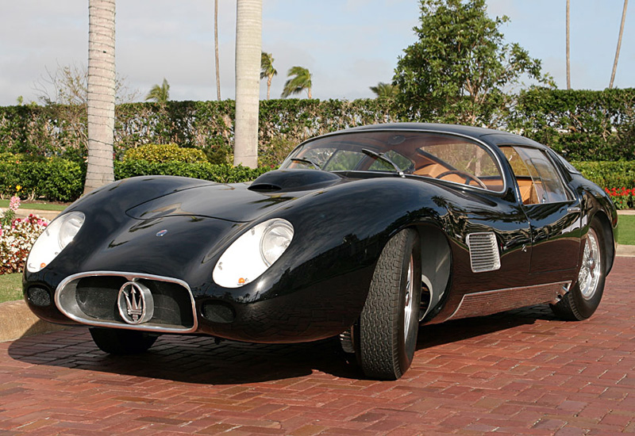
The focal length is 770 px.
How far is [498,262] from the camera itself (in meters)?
4.66

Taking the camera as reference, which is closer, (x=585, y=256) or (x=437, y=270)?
(x=437, y=270)

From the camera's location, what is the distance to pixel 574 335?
5.62 m

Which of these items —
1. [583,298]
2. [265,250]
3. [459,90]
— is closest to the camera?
[265,250]

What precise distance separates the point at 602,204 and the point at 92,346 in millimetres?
4123

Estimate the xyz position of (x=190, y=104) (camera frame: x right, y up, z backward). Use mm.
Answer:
(-4564, 4106, -27906)

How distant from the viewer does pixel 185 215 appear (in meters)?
4.26

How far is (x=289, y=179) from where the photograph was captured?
4602mm

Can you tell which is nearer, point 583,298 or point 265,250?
point 265,250

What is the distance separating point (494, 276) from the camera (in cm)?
465

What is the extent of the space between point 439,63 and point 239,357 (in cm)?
1618

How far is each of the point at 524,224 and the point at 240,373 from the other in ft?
6.74

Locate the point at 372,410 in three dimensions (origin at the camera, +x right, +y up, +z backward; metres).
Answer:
(0.26, -0.89, -3.58)

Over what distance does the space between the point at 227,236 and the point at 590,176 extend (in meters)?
19.4

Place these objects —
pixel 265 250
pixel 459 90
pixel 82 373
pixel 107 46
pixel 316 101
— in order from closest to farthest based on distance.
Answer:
pixel 265 250 < pixel 82 373 < pixel 107 46 < pixel 459 90 < pixel 316 101

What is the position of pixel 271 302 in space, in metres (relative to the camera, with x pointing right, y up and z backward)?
(-0.21, -0.39, -3.54)

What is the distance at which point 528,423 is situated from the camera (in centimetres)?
341

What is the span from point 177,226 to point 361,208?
100 centimetres

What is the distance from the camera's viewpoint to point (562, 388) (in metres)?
4.05

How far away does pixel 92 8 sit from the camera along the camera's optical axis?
1227 centimetres

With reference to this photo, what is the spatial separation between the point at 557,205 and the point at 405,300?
83.1 inches

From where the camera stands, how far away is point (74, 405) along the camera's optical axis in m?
3.68

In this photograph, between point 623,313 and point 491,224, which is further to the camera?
point 623,313
